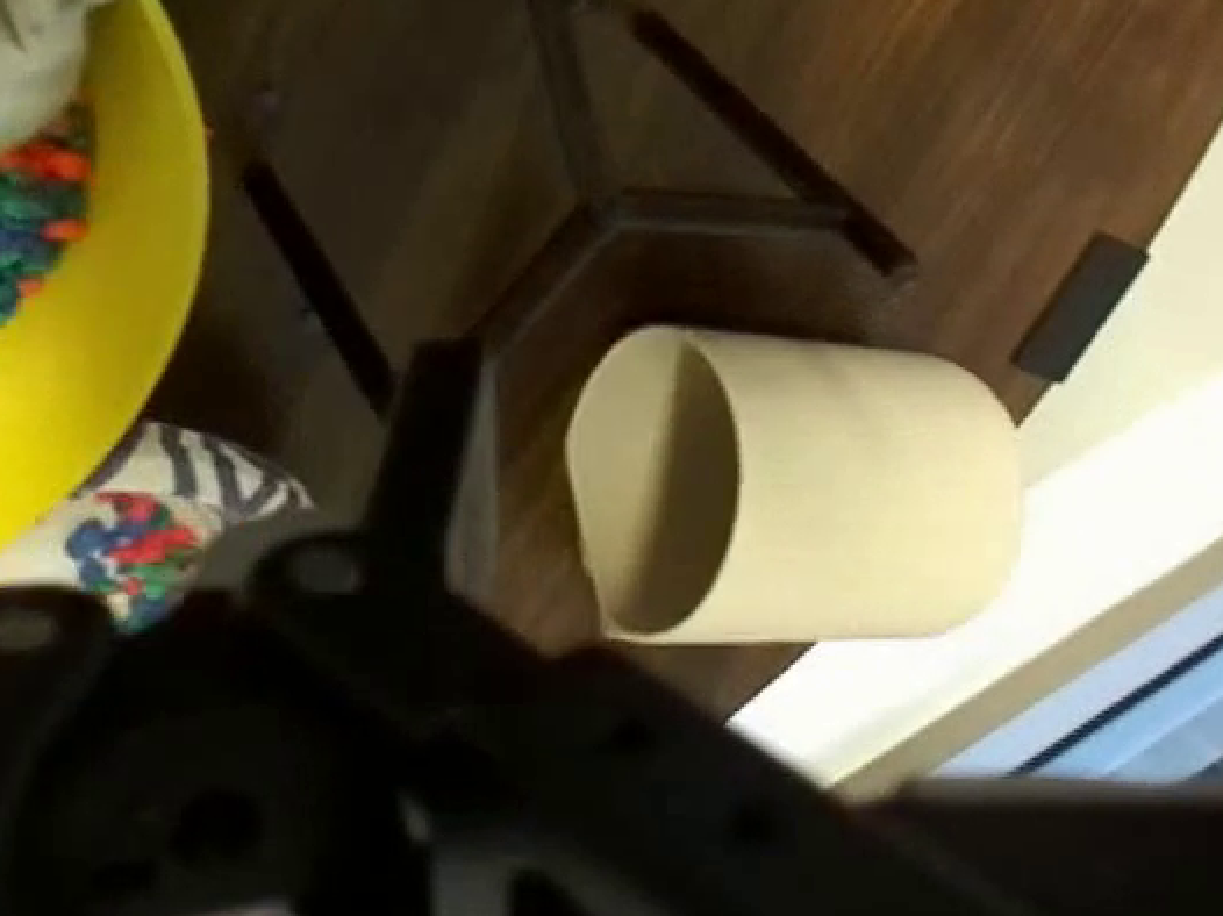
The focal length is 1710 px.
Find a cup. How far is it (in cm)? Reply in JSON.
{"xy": [791, 468], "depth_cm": 41.0}
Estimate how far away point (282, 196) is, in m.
0.38
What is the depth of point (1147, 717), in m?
1.02
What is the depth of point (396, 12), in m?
0.38
